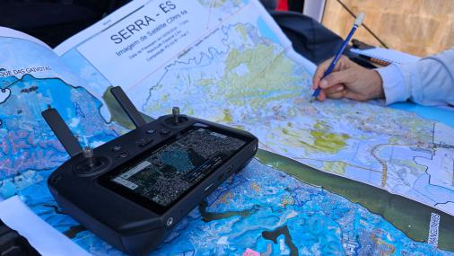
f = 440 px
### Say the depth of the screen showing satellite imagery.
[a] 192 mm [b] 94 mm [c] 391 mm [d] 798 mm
[c]

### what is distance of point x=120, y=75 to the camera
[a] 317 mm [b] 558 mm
[b]

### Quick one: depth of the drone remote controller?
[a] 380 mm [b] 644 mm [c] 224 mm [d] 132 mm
[a]

